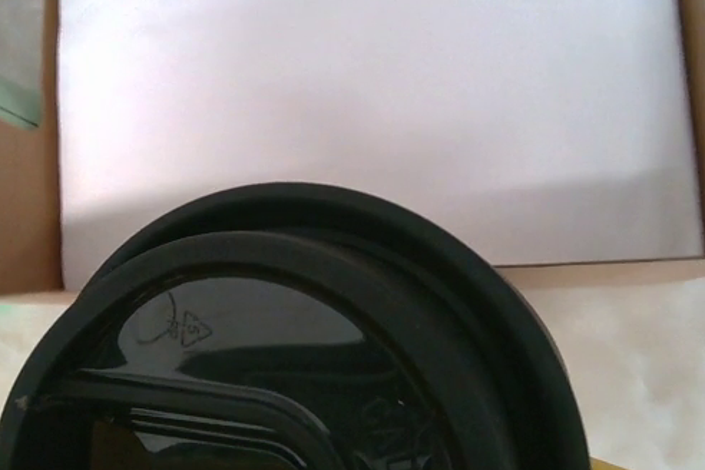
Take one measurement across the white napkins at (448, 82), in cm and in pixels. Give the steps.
Actual span ≈ 21.1 cm
Endpoints: (59, 103), (683, 70)
Span in pixels = sqrt((683 - 59)^2 + (103 - 70)^2) = 625 px
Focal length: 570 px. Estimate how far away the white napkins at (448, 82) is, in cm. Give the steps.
Distance from the camera = focal length * actual span / span in pixels = 570 * 21.1 / 625 = 19.2 cm
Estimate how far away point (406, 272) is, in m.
0.07
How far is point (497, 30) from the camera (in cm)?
16.9
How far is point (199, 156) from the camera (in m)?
0.20
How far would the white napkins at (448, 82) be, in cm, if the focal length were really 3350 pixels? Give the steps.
Distance from the camera = focal length * actual span / span in pixels = 3350 * 21.1 / 625 = 113.1 cm
